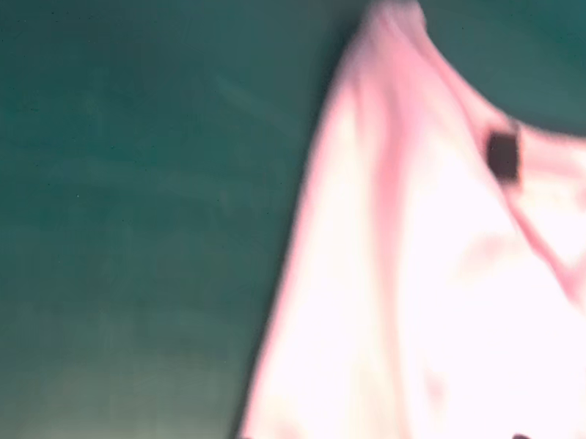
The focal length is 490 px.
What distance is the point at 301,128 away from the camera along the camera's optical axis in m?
0.174

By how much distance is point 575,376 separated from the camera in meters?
0.223

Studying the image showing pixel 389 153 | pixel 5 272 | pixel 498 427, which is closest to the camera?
pixel 5 272

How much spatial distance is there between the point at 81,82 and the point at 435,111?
0.387 ft

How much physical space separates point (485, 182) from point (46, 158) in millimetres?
151

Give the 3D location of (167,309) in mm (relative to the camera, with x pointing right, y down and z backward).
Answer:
(-38, 26, -175)

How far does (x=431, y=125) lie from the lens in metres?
0.181

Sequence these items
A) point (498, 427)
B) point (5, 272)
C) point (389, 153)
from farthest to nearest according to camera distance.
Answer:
point (498, 427), point (389, 153), point (5, 272)

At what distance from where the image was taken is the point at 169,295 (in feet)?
0.572

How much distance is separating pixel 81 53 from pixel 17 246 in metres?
0.055

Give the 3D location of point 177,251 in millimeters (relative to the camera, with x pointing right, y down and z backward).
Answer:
(-35, 8, -172)

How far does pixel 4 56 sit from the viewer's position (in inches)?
5.85

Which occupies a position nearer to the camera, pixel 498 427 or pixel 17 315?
pixel 17 315

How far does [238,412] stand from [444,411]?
0.082 metres

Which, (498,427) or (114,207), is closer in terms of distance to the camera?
(114,207)

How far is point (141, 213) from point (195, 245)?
19mm

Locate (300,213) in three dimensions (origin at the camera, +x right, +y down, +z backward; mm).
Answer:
(4, -3, -180)

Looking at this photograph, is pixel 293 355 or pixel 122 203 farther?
pixel 293 355

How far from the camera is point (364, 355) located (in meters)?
0.195

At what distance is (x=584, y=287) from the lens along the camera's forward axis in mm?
216

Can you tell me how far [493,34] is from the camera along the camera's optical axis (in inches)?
7.38

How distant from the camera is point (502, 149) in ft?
0.632

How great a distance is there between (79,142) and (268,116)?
5.6 cm
